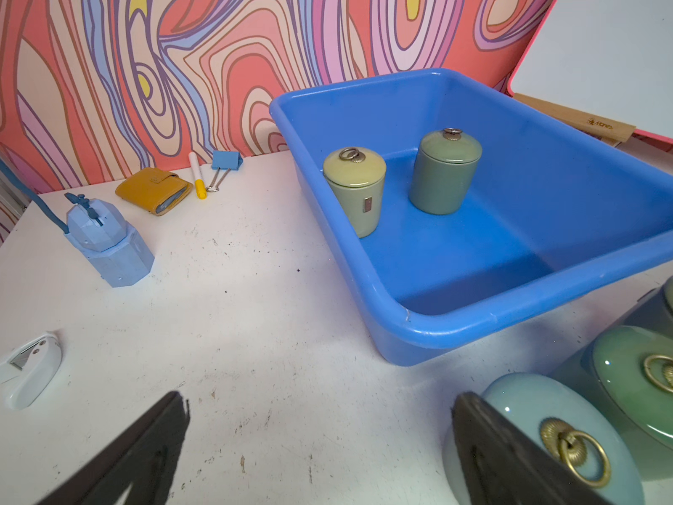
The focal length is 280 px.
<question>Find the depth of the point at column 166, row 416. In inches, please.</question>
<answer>From the viewpoint of this photo, the point at column 166, row 416 is 3.4 in away.</answer>
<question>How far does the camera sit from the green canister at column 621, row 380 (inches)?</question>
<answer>The green canister at column 621, row 380 is at a depth of 7.7 in.</answer>
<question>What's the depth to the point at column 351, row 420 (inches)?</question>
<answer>The point at column 351, row 420 appears at a camera distance of 10.0 in.</answer>
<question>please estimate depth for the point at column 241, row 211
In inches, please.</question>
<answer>From where the picture was taken, the point at column 241, row 211 is about 17.2 in away.</answer>
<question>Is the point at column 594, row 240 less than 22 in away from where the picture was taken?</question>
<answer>Yes</answer>
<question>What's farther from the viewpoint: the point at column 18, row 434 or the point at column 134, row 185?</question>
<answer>In this photo, of the point at column 18, row 434 and the point at column 134, row 185, the more distant one is the point at column 134, row 185.</answer>
